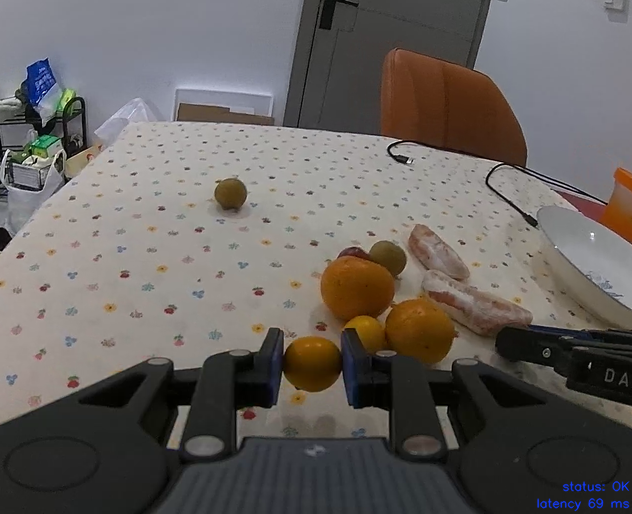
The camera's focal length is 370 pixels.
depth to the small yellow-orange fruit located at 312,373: 13 cm
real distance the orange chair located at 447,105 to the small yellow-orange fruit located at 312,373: 79 cm
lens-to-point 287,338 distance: 21 cm
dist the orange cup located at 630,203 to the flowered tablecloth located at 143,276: 66 cm
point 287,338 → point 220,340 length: 4 cm
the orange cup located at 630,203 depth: 43 cm
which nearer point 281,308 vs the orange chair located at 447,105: Point 281,308
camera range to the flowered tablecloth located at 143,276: 22 cm
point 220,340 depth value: 20 cm
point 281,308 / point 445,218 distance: 23 cm
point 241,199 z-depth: 31 cm
